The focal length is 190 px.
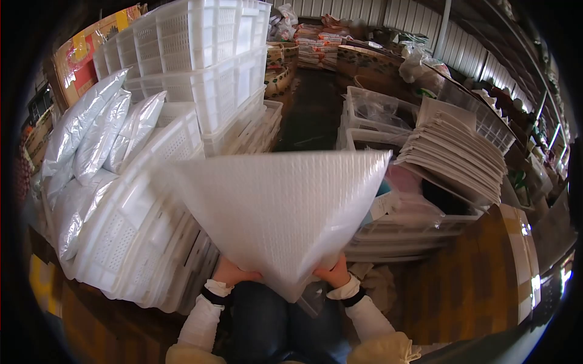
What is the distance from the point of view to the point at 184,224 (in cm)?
36.0

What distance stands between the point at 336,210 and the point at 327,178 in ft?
0.138

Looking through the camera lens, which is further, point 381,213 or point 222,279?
point 381,213

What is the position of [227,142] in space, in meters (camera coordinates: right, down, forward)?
(-0.205, -0.125, 0.507)

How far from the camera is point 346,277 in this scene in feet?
1.230

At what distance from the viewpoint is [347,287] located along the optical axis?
0.357m

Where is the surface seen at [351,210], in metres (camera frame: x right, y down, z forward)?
(0.068, 0.031, 0.232)

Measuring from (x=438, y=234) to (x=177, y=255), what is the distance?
74.2 cm

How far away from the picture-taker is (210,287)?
1.052 feet

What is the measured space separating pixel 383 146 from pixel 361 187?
54.8 cm

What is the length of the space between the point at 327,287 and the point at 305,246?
0.808ft

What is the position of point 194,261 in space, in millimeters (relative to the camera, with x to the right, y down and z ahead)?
(-278, 203, 414)

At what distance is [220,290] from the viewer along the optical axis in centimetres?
31.8

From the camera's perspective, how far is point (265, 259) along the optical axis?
0.816 feet

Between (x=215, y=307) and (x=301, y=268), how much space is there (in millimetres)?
232

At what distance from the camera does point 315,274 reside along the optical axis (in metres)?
0.330

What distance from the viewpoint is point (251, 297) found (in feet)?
1.263

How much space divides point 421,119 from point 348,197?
79.3 centimetres

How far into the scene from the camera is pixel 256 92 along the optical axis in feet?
2.011
